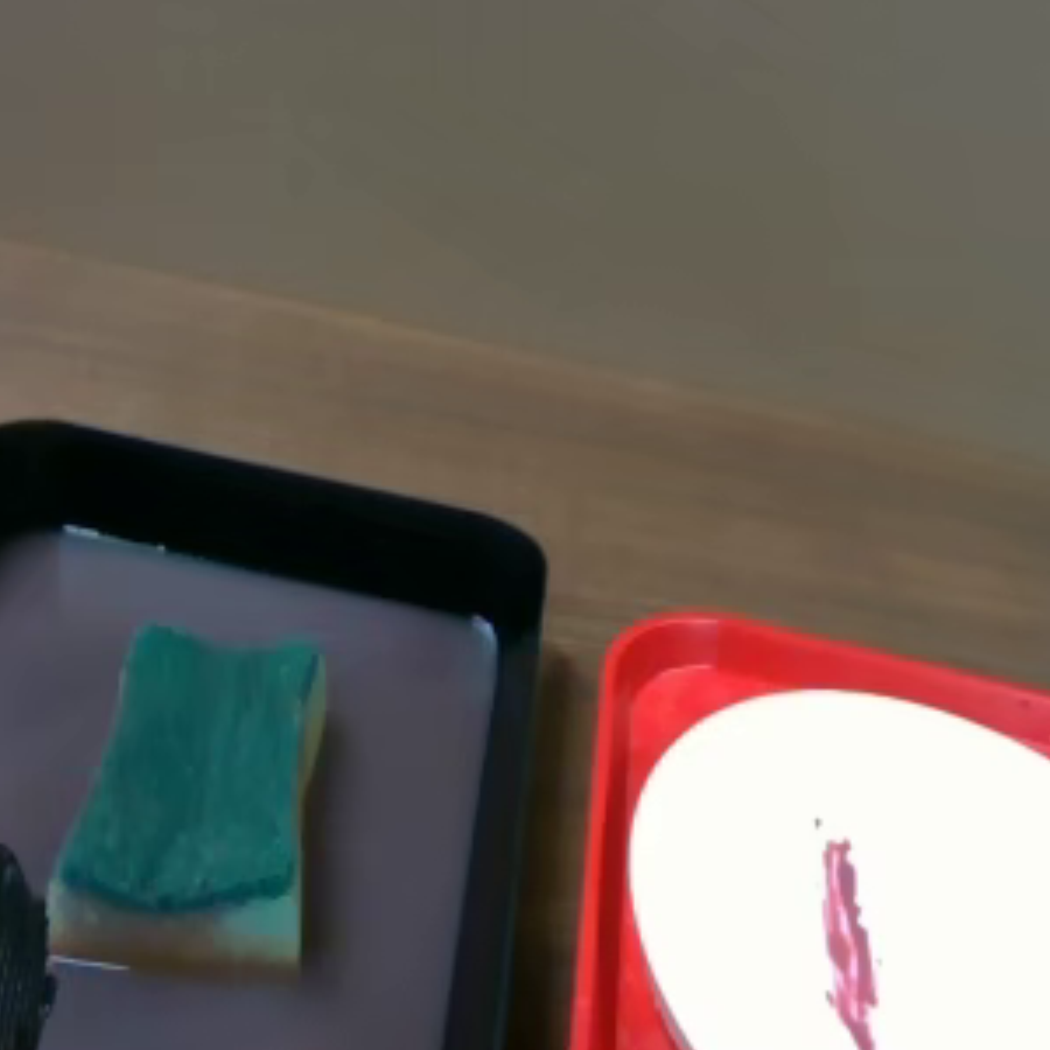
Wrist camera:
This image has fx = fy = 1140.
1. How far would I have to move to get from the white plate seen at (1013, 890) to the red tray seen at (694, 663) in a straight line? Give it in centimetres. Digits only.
12.6
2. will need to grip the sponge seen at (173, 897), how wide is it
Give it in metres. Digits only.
0.048
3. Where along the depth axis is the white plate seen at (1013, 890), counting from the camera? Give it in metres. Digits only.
0.347
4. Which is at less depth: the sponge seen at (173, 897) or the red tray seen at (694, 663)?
sponge
